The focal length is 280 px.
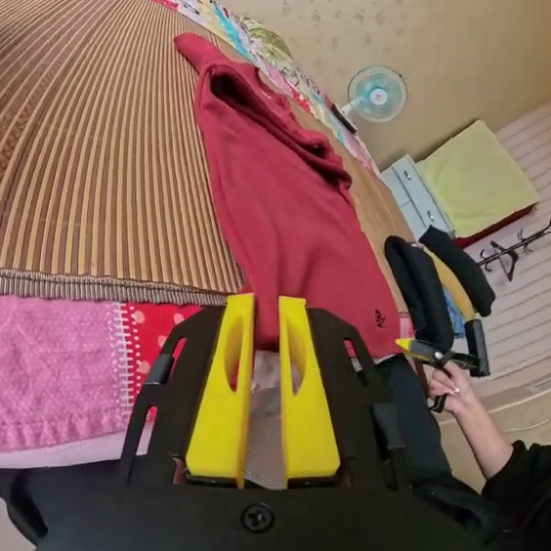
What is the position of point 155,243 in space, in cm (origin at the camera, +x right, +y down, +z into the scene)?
(-9.7, -2.7, 21.2)

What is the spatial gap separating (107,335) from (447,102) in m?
3.061

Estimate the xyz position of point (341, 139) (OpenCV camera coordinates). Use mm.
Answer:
(339, -709, 1326)

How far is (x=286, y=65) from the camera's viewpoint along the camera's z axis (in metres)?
1.205

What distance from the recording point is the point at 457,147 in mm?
2410

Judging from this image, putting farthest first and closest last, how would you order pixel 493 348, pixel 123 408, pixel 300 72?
pixel 493 348 > pixel 300 72 > pixel 123 408

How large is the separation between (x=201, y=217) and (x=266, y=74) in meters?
0.988

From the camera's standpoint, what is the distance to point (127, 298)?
173 millimetres

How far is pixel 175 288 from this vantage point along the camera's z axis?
206 millimetres

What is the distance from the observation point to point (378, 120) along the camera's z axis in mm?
1712

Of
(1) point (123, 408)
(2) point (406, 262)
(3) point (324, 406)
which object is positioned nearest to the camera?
(3) point (324, 406)

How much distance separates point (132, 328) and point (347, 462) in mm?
160

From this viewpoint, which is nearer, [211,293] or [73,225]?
[73,225]

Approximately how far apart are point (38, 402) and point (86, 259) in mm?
97

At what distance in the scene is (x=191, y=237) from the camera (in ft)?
0.799

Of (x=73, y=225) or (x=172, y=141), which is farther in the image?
(x=172, y=141)

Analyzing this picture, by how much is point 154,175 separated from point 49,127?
0.113 m

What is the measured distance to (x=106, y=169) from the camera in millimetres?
206

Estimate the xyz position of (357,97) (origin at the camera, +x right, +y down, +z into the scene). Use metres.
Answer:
(0.553, -1.226, 1.641)

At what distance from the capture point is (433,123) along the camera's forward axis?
2.284 meters

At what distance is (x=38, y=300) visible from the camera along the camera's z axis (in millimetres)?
130

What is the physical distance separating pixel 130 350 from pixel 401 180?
3.022 meters
